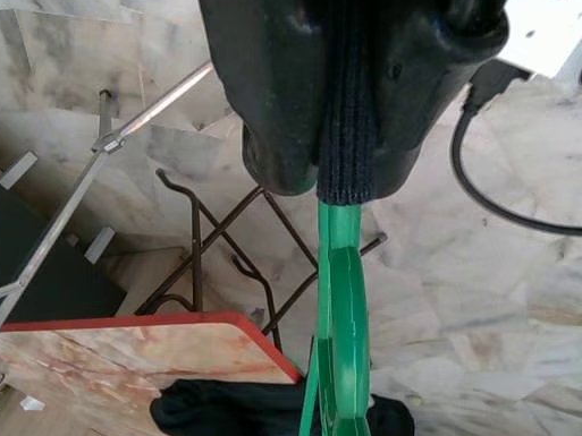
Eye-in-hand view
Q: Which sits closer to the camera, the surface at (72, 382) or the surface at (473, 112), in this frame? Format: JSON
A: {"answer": "surface at (473, 112)"}
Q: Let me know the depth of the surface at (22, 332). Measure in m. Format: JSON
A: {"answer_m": 0.863}
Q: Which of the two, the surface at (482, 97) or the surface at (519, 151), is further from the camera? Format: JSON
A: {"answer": "surface at (519, 151)"}
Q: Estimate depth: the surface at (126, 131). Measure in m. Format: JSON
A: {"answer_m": 1.001}
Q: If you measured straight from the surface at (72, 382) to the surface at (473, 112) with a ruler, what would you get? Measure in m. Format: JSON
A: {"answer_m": 1.074}
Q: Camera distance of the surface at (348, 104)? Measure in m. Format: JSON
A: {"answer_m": 0.067}
